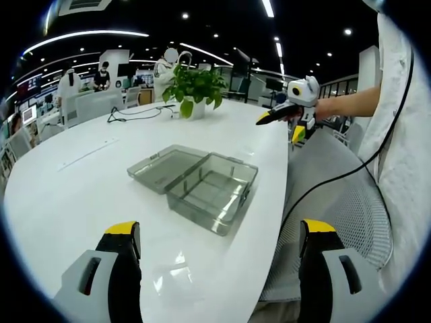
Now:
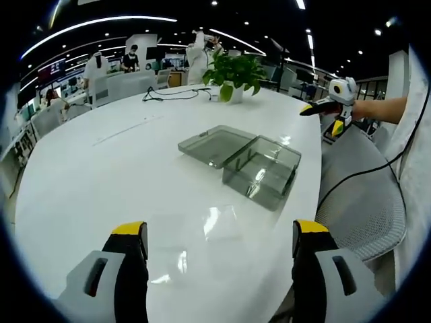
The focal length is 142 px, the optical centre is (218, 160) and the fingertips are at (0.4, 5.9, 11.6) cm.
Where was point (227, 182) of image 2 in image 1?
[174, 208]
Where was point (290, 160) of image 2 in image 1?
[245, 176]
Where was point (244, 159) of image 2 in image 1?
[195, 180]
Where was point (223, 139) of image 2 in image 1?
[175, 160]
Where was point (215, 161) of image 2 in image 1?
[160, 186]
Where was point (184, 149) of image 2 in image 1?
[132, 174]
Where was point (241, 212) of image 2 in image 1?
[188, 240]
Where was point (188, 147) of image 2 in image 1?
[137, 171]
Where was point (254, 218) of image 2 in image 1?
[202, 245]
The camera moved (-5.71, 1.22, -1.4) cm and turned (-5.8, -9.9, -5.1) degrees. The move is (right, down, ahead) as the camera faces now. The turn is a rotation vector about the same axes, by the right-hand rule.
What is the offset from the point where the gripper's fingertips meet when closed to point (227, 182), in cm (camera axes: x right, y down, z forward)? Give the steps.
Same point in image 1: (174, 208)
Lens distortion: too large to triangulate
Estimated depth ≈ 24.7 cm
Right of the camera = (x - centre x) · depth / focal length = (227 - 218) · 24.7 / 142 = 1.6 cm
Down from the camera = (y - centre y) · depth / focal length = (182 - 160) · 24.7 / 142 = 3.8 cm
Offset = (right, down, depth) - fingertips = (1.6, 3.8, 24.7) - (0.4, 5.9, 11.6) = (1.2, -2.1, 13.1) cm
If I closed now, would that point be between the fingertips? no
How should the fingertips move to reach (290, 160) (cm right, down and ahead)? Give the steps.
Same point in image 1: (245, 176)
Lens distortion: too large to triangulate
Estimated depth ≈ 30.3 cm
Right of the camera ≈ 16.8 cm
Down from the camera ≈ -0.1 cm
Offset = (right, down, depth) - fingertips = (16.8, -0.1, 30.3) - (0.4, 5.9, 11.6) = (16.4, -6.0, 18.7) cm
If I closed now, would that point be between the fingertips? no
